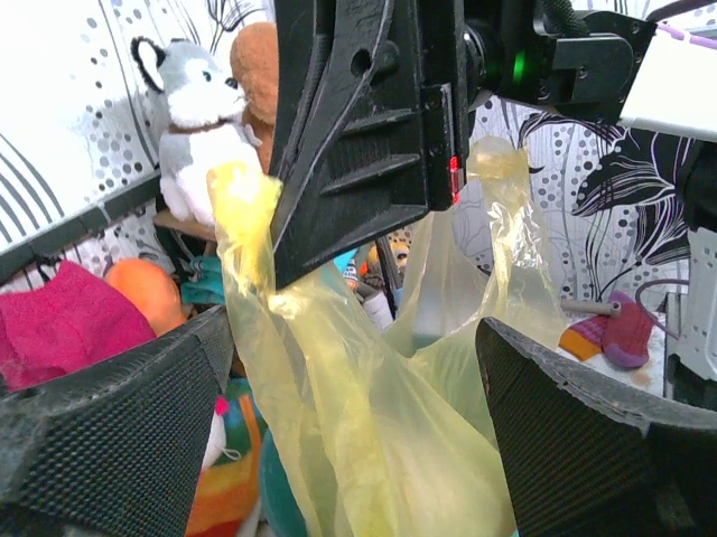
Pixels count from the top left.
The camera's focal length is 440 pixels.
Prompt: How far away from the viewer does the surface at (240,114) sit?
Response: 59.4 cm.

Prompt: Which one's nearer, the surface at (34,141) or the surface at (224,332)?
Response: The surface at (224,332).

Prompt: From this vantage point, how far off is the surface at (425,181)?
Response: 16.5 cm.

Prompt: Find the distance between the surface at (529,502) and the camera.
Response: 10.4 cm.

Prompt: Tell me if the surface at (202,22) is farther away than the surface at (459,210).
Response: No.

Prompt: What's the straight distance from the surface at (459,210) over to the surface at (240,114)?
Response: 54.6 cm.

Prompt: how far is it the surface at (224,332) to the surface at (202,22)
Response: 80.8 cm.

